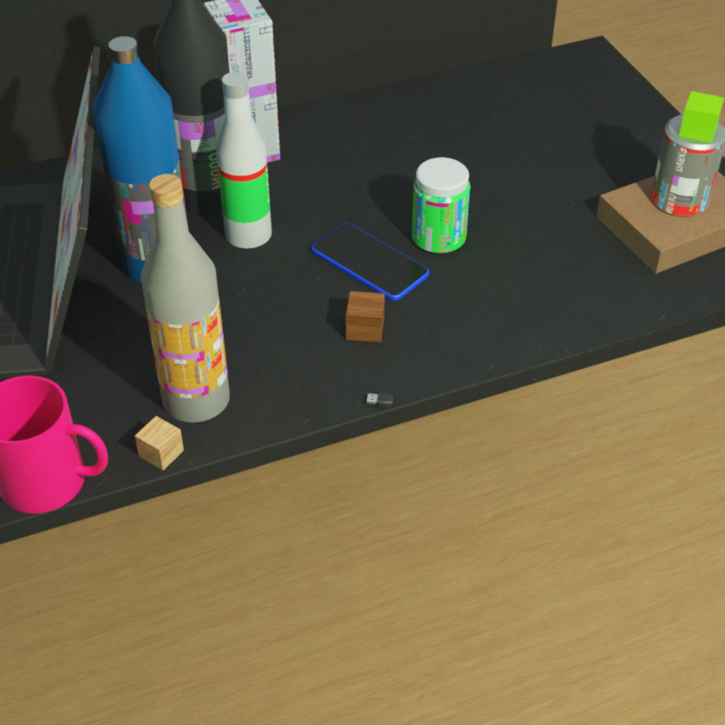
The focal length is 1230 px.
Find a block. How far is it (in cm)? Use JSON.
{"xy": [701, 117], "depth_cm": 146.0}
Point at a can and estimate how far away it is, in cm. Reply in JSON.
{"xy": [686, 170], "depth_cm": 150.0}
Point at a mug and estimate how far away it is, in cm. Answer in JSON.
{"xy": [46, 456], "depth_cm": 122.3}
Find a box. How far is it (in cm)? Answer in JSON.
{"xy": [662, 228], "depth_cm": 153.8}
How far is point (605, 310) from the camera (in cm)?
148.8
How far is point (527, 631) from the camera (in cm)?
216.0
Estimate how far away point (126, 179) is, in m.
1.405
